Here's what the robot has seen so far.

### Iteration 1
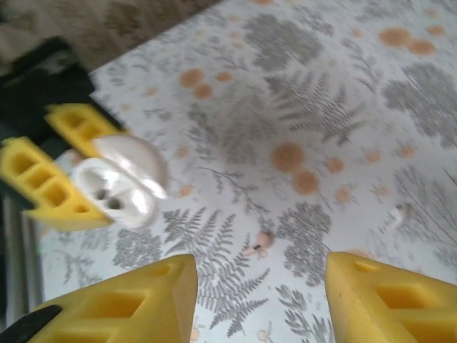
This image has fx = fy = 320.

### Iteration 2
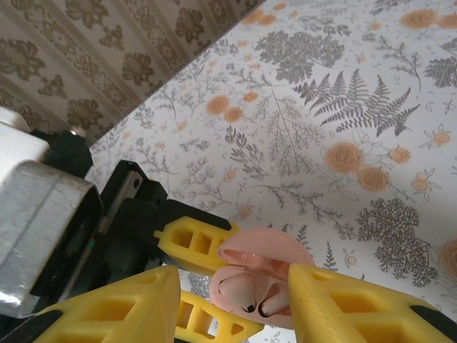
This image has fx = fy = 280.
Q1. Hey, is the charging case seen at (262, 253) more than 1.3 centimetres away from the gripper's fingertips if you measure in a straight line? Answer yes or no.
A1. Yes.

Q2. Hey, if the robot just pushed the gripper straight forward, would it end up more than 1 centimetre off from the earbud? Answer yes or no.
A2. Yes.

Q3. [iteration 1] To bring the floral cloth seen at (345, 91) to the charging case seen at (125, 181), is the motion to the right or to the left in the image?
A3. Left.

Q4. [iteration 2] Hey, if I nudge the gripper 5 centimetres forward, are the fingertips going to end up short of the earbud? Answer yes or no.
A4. No.

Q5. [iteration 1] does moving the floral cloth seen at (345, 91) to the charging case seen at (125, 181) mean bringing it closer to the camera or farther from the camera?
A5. Closer.

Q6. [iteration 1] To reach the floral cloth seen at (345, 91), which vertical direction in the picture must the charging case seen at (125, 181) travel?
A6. Up.

